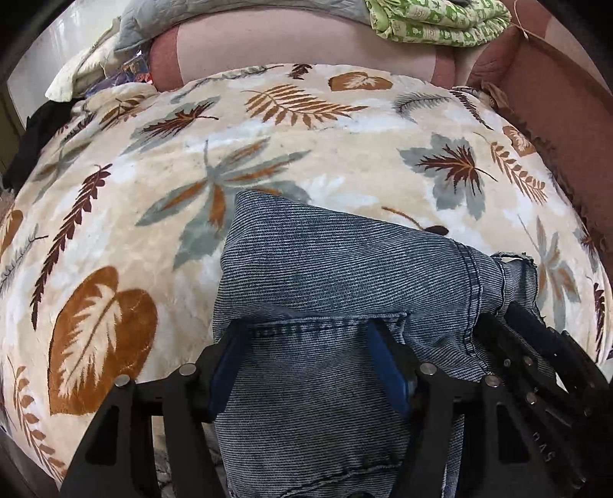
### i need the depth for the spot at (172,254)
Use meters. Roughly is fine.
0.16 m.

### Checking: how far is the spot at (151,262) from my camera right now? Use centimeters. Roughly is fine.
15 cm.

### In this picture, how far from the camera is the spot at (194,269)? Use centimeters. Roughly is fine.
The camera is 15 cm from the spot at (194,269).

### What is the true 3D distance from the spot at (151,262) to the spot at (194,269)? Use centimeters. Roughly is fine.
4 cm or so.

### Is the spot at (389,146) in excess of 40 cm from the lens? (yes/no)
No.

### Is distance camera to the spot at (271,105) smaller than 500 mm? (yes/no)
Yes.

